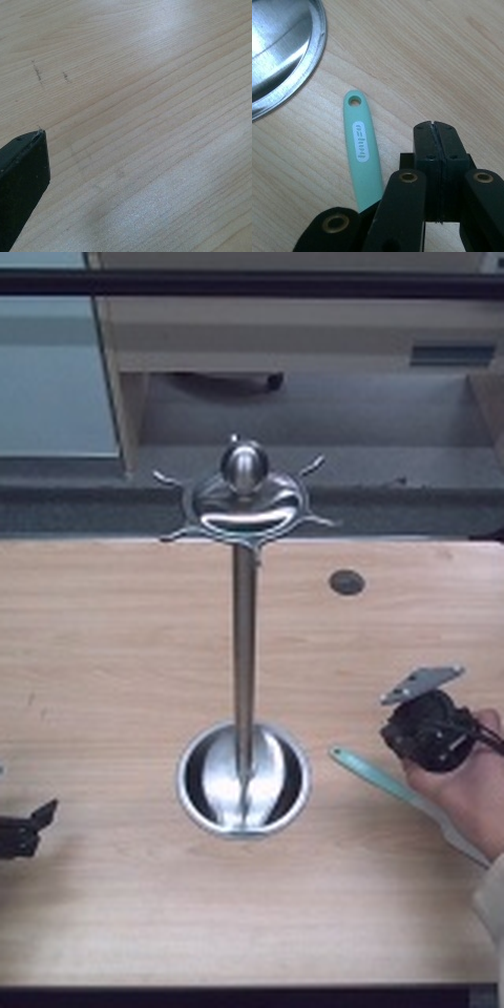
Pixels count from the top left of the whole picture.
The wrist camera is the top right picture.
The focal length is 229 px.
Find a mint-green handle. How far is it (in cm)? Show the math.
Pixel: (362, 152)
Edge pixels: (347, 152), (376, 148)
Apparent span = √((376 − 347)² + (152 − 148)²) = 29 px
Actual span ≈ 1.7 cm
Depth = focal length × actual span ÷ apparent span = 229 × 1.7 ÷ 29 = 13.4 cm
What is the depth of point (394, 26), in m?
0.17
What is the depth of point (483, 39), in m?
0.18
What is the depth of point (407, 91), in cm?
15.6
